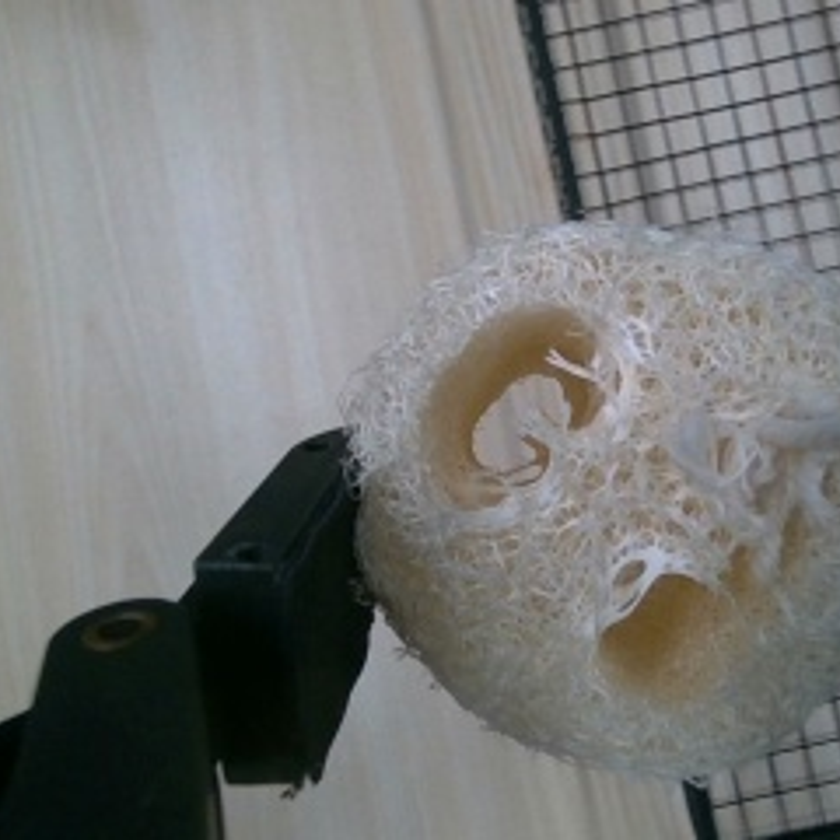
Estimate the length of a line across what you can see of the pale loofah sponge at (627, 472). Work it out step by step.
True size ~ 5.7 cm
Endpoints: (538, 747), (704, 238)
Size in pixels = sqrt((704 - 538)**2 + (747 - 238)**2) = 535 px
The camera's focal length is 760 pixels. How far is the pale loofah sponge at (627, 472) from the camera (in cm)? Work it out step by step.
Distance = focal length * true size / size in pixels = 760 * 5.7 / 535 = 8.1 cm
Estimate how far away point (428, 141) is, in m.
0.273
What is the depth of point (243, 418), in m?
0.269
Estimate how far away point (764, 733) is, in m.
0.080
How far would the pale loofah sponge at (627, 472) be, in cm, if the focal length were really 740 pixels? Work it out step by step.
Distance = focal length * true size / size in pixels = 740 * 5.7 / 535 = 7.9 cm
